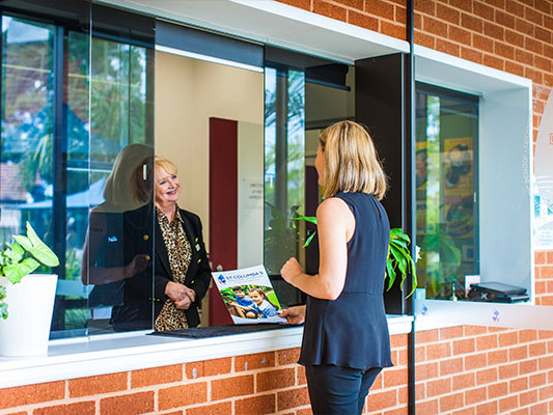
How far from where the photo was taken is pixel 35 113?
277 centimetres

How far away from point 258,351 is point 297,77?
1564 mm

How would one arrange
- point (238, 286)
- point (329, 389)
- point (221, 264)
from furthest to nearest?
point (221, 264), point (238, 286), point (329, 389)

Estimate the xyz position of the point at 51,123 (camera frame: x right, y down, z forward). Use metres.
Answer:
(-0.89, -0.33, 2.80)

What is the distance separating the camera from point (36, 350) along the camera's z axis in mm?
2207

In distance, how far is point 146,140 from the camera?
9.47 feet

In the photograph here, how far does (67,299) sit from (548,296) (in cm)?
200

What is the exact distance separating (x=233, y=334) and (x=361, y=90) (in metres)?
1.64

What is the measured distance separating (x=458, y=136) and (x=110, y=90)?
5.66ft

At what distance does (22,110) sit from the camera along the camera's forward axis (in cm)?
273

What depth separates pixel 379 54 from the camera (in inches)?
146

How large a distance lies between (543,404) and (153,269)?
183 centimetres

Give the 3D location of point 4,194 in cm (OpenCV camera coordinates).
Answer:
(-102, -5, 266)

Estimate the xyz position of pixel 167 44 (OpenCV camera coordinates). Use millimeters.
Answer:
(-503, -754, 3282)

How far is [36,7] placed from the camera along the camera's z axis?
274 cm

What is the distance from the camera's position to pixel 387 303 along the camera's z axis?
368cm

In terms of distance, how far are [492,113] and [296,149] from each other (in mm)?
1036

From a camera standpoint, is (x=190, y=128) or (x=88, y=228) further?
(x=190, y=128)

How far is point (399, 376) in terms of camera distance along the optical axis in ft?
11.7

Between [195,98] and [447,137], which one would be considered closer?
[447,137]

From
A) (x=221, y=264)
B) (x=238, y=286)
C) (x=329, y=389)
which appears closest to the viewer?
(x=329, y=389)

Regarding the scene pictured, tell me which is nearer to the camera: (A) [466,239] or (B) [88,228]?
(B) [88,228]

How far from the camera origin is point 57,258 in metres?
2.45
